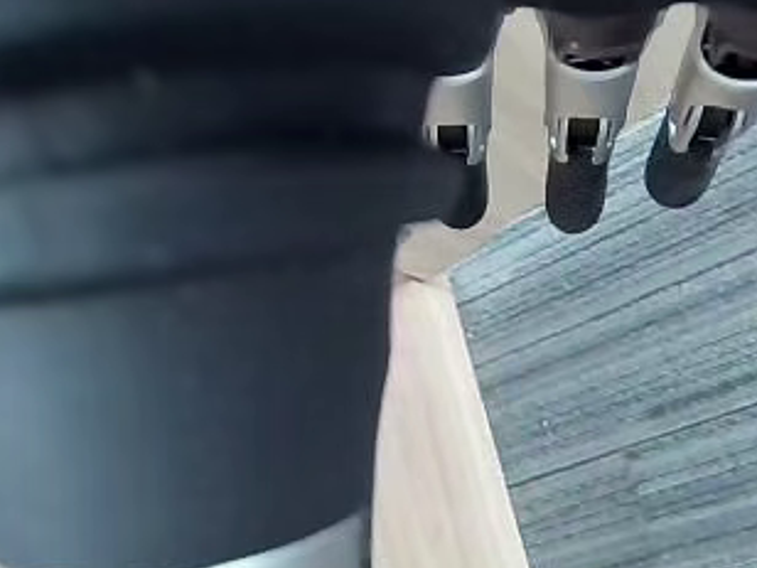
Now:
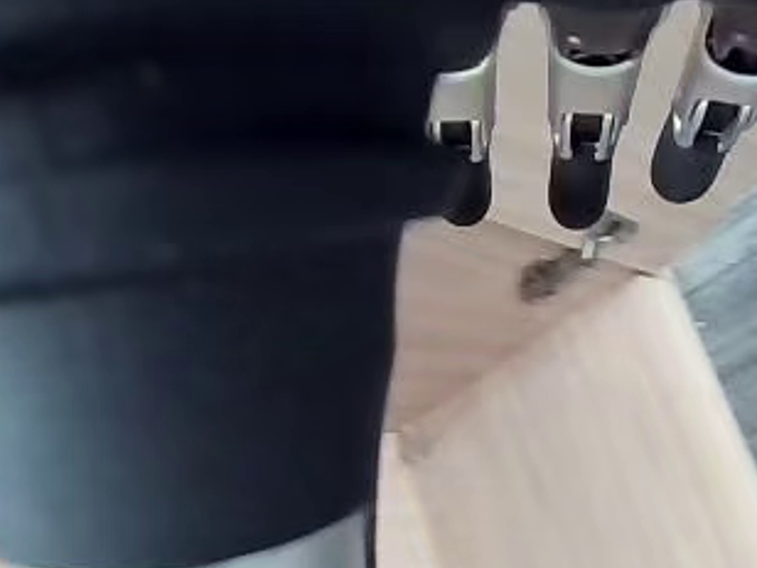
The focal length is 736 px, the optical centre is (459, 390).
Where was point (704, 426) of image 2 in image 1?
[458, 436]
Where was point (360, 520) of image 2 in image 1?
on the gripper
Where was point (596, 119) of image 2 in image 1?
on the gripper
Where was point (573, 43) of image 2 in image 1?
on the gripper
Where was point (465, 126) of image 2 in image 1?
on the gripper
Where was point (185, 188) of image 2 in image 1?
on the gripper
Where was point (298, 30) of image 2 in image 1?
on the gripper
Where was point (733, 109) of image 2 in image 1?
on the gripper
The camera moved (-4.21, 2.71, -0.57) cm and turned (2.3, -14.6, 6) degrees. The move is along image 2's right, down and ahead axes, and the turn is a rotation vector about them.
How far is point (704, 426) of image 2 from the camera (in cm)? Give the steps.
Same point in image 1: (458, 436)
Lens distortion: small
Corrected for the turn = (458, 436) rotated by (-2.3, 14.6, -6) degrees = (656, 458)
Disparity in x = 656 − 704 = -48 px
Pixels from centre = 656 − 459 = 197 px
Depth = (focal length × move right − pixels from centre × move ahead) ÷ disparity = (736 × (-4.21) − 197 × (-0.57)) ÷ (-48) = (-3098.56 − (-112.29)) ÷ (-48) = -2986.27 ÷ (-48) = 62.2 cm
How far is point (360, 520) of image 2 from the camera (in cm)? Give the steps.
Same point in image 1: it moves with the camera, so can't triangulate
Depth by eye ≈ 6.4 cm
